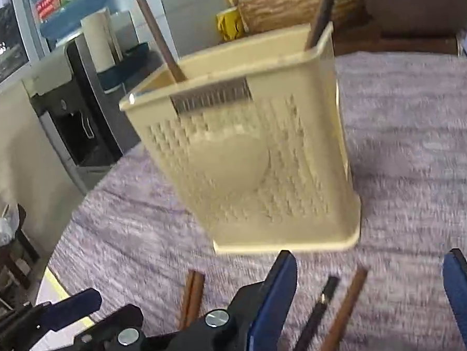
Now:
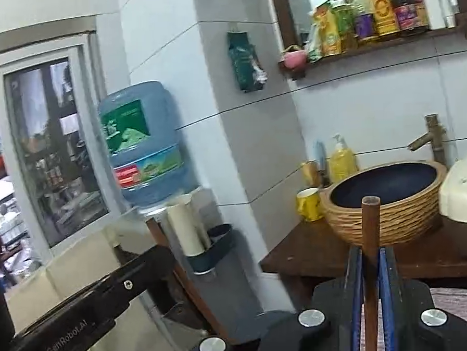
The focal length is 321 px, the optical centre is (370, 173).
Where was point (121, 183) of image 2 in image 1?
[41, 17]
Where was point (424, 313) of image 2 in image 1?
on the gripper
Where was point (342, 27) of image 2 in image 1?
out of view
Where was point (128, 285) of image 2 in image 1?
moved
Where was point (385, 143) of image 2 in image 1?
out of view
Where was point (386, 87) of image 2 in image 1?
out of view
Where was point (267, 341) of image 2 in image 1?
on the gripper
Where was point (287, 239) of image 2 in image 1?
hidden
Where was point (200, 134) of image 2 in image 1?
out of view
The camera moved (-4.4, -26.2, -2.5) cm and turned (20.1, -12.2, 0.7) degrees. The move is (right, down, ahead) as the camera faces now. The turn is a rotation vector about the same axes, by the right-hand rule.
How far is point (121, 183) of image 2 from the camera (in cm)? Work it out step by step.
Match in image 1: (41, 17)
Lens distortion: too large to triangulate
Depth ≈ 80.5 cm
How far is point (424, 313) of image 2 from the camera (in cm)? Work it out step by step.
Match in image 1: it moves with the camera, so can't triangulate
Depth ≈ 7.8 cm
